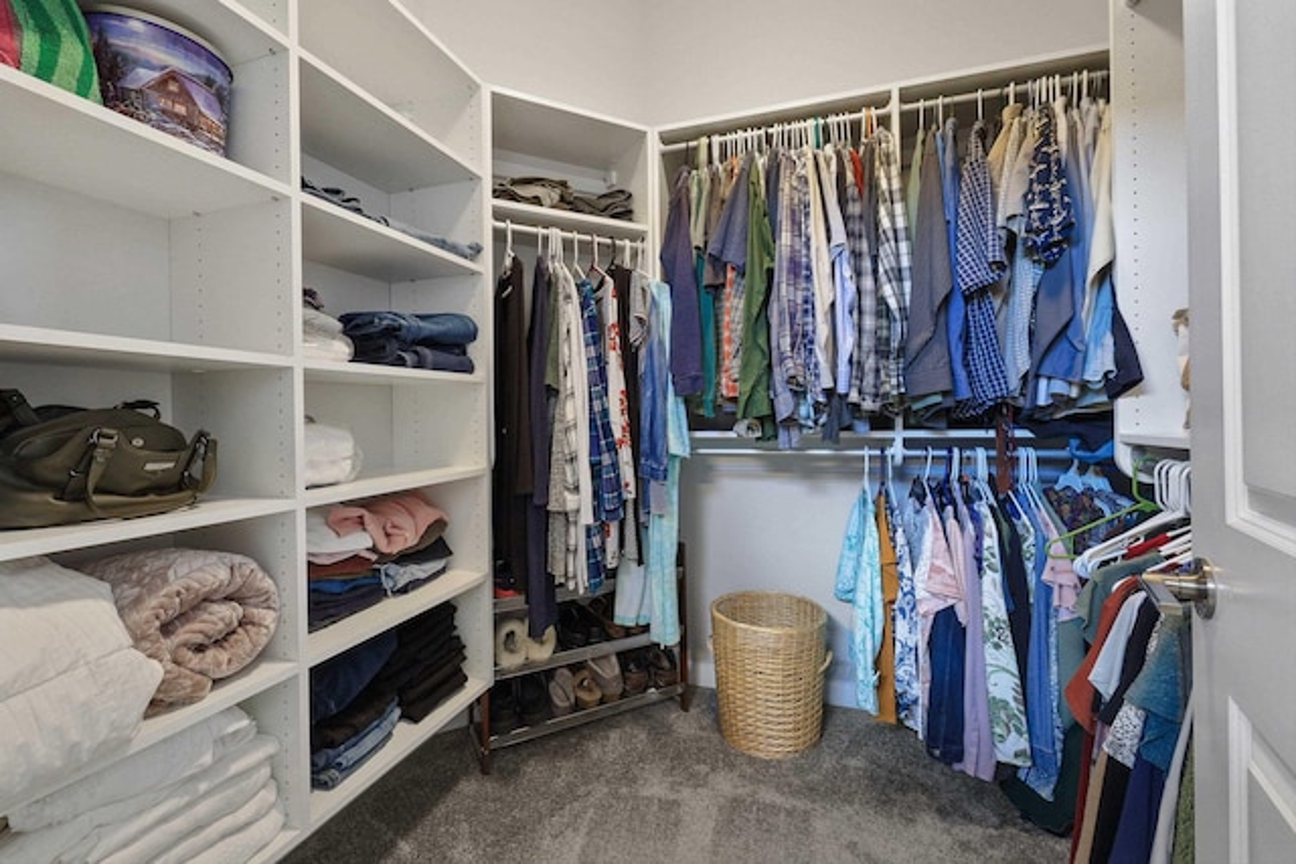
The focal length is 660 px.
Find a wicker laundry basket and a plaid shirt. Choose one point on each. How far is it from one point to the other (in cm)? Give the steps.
Wicker laundry basket: pixel (770, 670), depth: about 206.2 cm
Plaid shirt: pixel (979, 280), depth: about 175.0 cm
Difference across the image: about 124.9 cm
Depth difference = 206.2 - 175.0 = 31.2 cm
Distance = sqrt(difference across the image^2 + depth difference^2) = sqrt(124.9^2 + 31.2^2) = 128.7 cm
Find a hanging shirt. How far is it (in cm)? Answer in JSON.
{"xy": [669, 492], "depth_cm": 214.9}
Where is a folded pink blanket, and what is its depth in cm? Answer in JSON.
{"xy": [191, 614], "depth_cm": 124.5}
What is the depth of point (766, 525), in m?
2.512
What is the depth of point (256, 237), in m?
1.392
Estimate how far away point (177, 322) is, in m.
1.462
